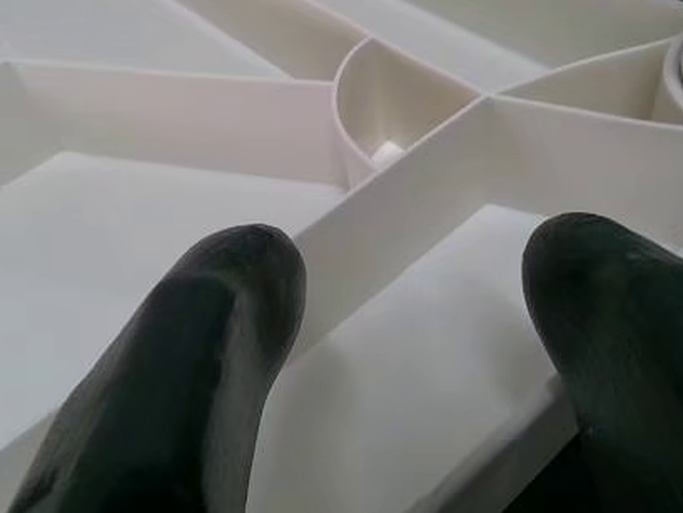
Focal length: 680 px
Which sits closer to the camera, point column 144, row 313 or point column 301, row 54, in this frame? Answer in a sentence.
That would be point column 144, row 313.

For this photo, is point column 384, row 184 or point column 665, row 313 closer to the camera? Answer in a sentence.
Point column 665, row 313 is closer.

How distant is point column 144, row 313 from point column 406, row 94? Round it. Answer in a sentence.
I'd say 4 inches.

Depth of point column 281, row 355 from the viewer? Round it. Answer in a sentence.
Point column 281, row 355 sits about 4 inches away.

Quick one: point column 446, row 171 or point column 406, row 94, which is farther out from the camera? Answer in a sentence.
That would be point column 406, row 94.

How far do you reckon point column 301, row 54 is from point column 384, row 184? Round it. Tell me briefly.
Looks like 3 inches.

